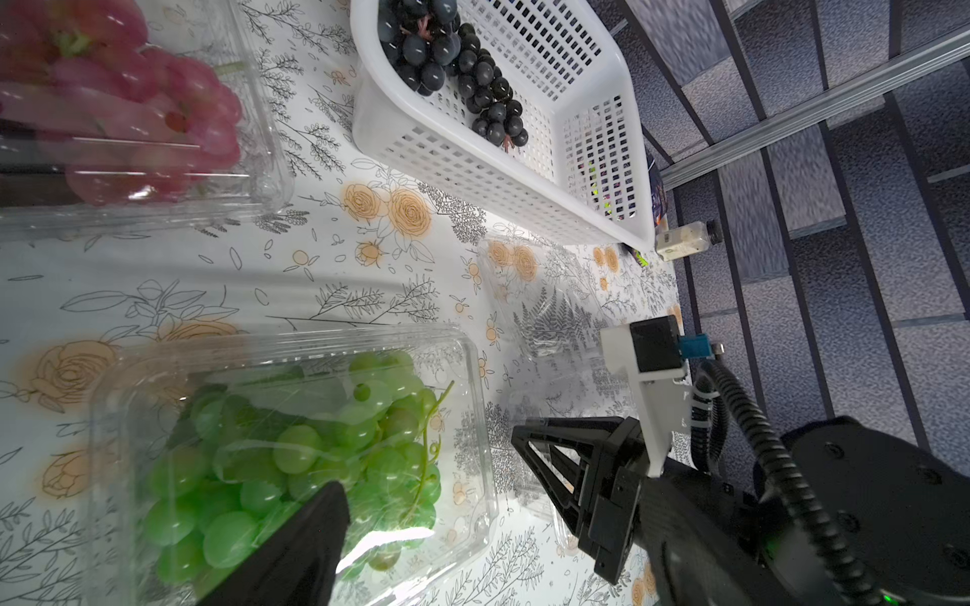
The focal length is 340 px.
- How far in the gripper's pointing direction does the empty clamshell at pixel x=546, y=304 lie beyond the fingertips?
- 0.29 meters
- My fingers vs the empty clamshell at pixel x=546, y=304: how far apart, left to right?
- right: 0.07 meters
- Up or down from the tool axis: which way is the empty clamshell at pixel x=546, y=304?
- down
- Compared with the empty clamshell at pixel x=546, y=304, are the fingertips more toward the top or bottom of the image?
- bottom
